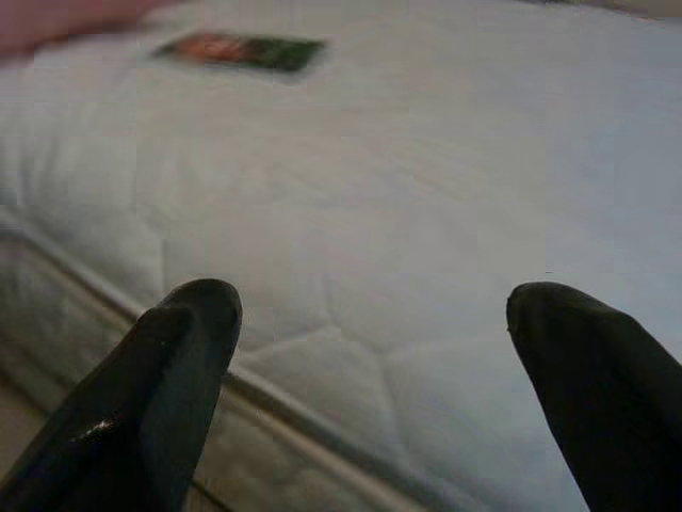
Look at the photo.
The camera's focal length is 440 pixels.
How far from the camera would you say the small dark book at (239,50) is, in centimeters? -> 52.7cm
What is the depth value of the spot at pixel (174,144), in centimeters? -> 36.7cm
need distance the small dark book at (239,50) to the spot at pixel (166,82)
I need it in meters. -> 0.124m
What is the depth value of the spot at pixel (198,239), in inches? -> 12.1in
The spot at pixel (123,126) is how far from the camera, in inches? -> 15.2in
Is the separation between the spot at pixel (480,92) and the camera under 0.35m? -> No
